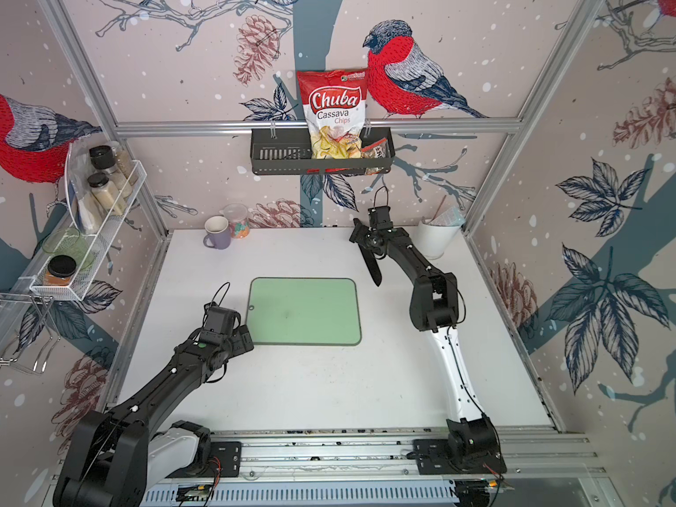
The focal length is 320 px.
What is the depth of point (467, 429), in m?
0.657
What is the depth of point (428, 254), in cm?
110.1
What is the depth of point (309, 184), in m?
1.150
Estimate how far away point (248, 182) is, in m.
1.132
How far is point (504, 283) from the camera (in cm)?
106.3
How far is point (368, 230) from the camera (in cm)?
107.0
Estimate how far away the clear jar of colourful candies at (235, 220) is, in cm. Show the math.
Opposite edges: (235, 203), (235, 238)
Actual span ≈ 13.0 cm
Apparent span = 238 − 203 = 35 px
Distance = focal length × actual span / apparent span = 320 × 13.0 / 35 = 118.9 cm
